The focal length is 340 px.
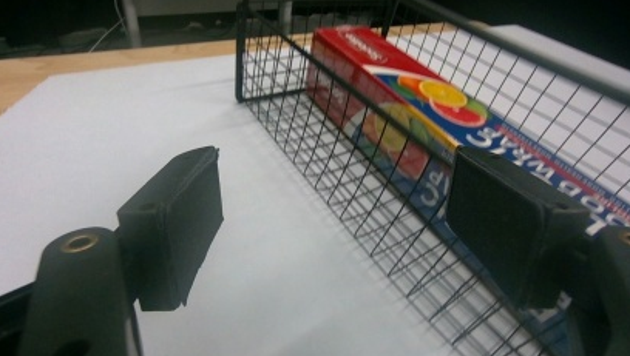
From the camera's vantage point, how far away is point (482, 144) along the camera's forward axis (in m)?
0.174

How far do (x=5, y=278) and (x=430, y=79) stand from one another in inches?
9.80

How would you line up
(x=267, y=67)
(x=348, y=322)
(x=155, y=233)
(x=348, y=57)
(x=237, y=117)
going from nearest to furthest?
(x=155, y=233) < (x=348, y=322) < (x=348, y=57) < (x=237, y=117) < (x=267, y=67)

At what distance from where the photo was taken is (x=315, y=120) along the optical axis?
0.269 m

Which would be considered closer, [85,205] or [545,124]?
[85,205]

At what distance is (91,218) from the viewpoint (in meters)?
0.169

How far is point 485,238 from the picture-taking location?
8.6 centimetres

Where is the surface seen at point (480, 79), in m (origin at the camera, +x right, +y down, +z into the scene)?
(0.201, -0.120, 0.405)

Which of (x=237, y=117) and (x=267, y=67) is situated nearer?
(x=237, y=117)

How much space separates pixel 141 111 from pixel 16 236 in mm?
115

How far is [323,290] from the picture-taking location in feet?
0.531

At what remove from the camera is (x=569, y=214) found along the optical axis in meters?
0.067

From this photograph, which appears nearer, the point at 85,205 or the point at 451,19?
the point at 85,205

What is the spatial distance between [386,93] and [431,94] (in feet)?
0.091

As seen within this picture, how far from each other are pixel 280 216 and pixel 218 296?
0.056 metres

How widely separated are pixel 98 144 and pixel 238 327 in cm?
15.0

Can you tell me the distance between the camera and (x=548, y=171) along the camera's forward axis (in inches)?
6.49

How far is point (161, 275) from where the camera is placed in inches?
2.77

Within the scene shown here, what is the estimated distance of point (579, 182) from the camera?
16.2 cm

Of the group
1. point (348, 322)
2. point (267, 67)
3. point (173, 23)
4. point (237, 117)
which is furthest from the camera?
point (173, 23)

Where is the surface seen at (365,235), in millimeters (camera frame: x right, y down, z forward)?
(28, 32, 190)

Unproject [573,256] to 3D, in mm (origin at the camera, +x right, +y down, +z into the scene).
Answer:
(53, 16, 69)

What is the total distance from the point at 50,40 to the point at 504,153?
206.3cm
